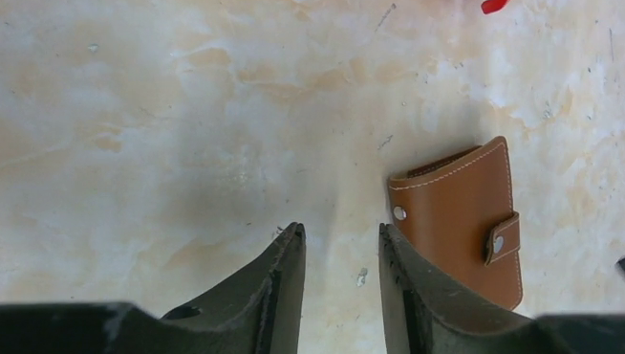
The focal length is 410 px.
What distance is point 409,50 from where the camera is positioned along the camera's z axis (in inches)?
7.70

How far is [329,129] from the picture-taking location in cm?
17.6

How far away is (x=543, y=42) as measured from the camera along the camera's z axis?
0.827 feet

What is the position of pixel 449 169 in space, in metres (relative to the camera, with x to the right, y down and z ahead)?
(0.065, -0.003, 0.191)

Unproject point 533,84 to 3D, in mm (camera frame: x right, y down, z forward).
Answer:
(140, -58, 250)

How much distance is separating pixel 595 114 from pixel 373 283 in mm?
230

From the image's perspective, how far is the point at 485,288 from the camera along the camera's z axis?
8.51 inches

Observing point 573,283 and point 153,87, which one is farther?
point 573,283

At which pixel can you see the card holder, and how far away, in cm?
(461, 219), 19.9 cm

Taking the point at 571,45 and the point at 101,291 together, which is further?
the point at 571,45

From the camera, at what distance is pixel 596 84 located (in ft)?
0.957

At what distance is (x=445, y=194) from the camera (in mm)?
191

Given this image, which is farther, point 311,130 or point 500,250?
point 500,250

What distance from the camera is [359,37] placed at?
7.09 inches

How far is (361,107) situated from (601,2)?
23.5 centimetres

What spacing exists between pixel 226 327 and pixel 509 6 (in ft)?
0.802

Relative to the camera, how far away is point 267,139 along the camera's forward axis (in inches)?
6.40

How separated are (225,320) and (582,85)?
309 mm
